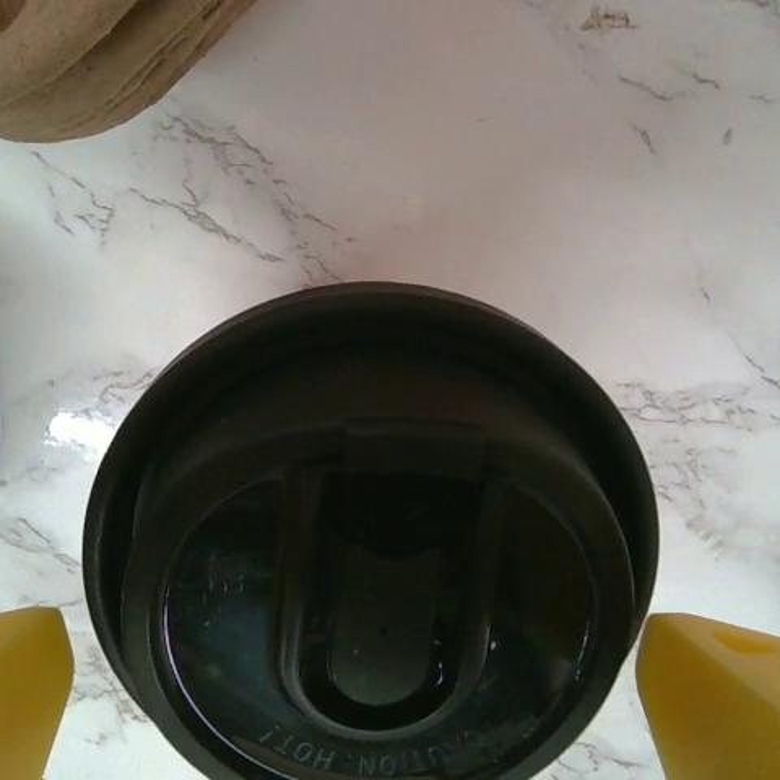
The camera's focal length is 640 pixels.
Input: How much more forward travel do the fingers need to be level with the tan moulded carrier near (x=5, y=69)? Use cm.
Output: approx. 4.2 cm
Input: The tan moulded carrier near (x=5, y=69) - right of the hand or not?
Output: no
Input: Tell me the sideways offset of the black lid near (x=371, y=553) relative to the end effector. Use cm.
Output: right: 0.2 cm
Input: I'd like to know the vertical offset, gripper frame, from my fingers' line to the tan moulded carrier near (x=5, y=69). Use cm.
Output: up: 7.7 cm
